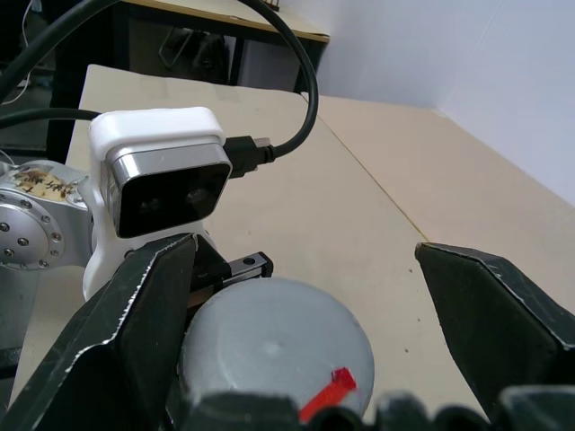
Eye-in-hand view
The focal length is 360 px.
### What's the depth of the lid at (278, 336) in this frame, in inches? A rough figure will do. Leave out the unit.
3

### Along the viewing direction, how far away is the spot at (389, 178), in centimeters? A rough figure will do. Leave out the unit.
53

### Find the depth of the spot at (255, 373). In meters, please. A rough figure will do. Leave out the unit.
0.08

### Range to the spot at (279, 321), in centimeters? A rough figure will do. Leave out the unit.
9

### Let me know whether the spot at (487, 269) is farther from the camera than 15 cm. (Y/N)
N.

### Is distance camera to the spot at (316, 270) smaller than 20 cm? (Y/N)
N.

